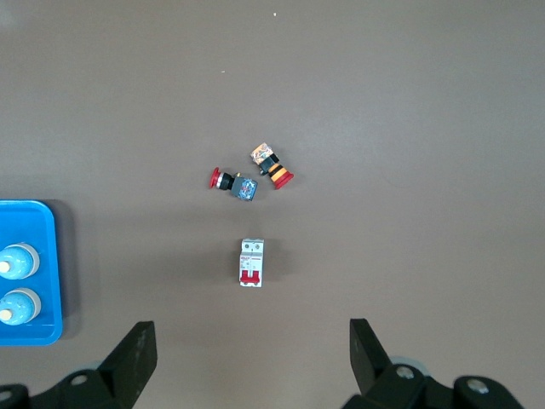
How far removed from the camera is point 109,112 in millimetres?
567

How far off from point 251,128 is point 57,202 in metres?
0.37

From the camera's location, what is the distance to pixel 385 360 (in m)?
0.12

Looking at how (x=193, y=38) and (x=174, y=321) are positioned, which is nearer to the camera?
(x=193, y=38)

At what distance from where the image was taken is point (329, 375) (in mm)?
623

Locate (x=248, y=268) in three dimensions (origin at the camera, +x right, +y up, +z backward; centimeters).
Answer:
(-4.2, -10.1, -53.2)

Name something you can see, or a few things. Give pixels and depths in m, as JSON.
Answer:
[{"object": "bells", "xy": [17, 262], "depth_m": 0.555}]

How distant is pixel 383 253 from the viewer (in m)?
0.59

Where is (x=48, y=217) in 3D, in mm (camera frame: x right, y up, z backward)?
(-387, -20, -558)

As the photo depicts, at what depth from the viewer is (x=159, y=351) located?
24.39 inches

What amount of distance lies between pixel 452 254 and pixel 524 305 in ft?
0.55

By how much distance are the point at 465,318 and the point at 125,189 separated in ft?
2.18

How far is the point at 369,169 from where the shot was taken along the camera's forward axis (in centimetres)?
57.5

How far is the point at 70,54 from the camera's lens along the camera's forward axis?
0.56m

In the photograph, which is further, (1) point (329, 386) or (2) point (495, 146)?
(1) point (329, 386)

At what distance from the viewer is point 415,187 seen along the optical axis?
0.58 m

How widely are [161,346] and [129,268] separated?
0.523ft
